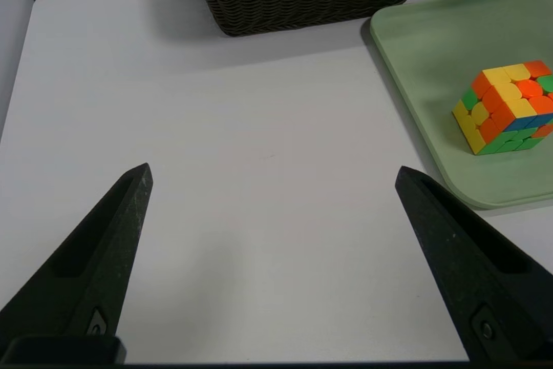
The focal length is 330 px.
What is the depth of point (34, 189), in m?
0.32
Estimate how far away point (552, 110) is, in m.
0.26
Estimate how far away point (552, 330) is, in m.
0.06
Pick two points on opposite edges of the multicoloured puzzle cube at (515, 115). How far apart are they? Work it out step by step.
Physical span ≈ 8.2 cm
Edges: (479, 73), (539, 142)
Span in the image = √((539 - 479)² + (142 - 73)²) = 91 px
